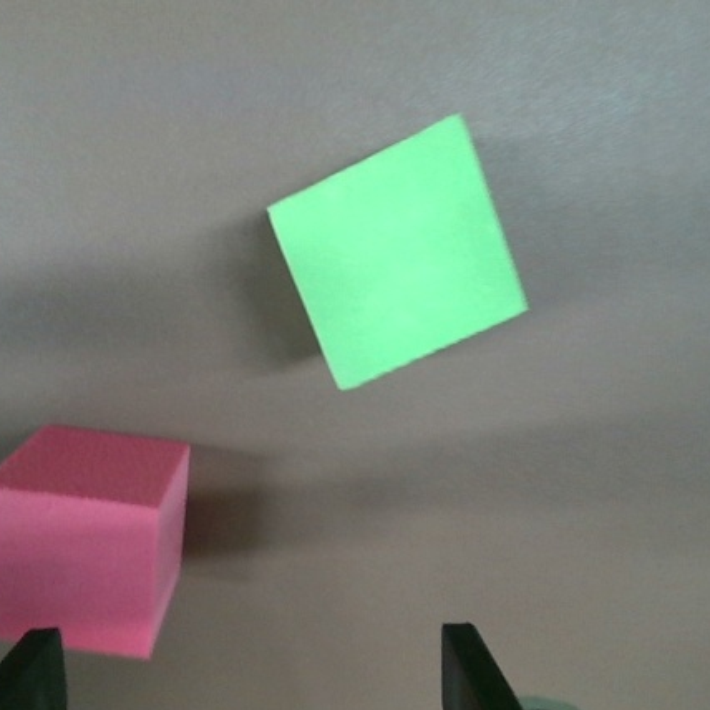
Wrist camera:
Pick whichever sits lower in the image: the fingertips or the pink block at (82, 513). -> the fingertips
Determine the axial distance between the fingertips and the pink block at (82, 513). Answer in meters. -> around 0.04 meters
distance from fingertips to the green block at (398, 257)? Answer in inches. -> around 4 inches
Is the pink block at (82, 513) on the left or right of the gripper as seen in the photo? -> left
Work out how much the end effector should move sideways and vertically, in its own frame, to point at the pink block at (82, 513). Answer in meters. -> 0.06 meters left and 0.02 meters up
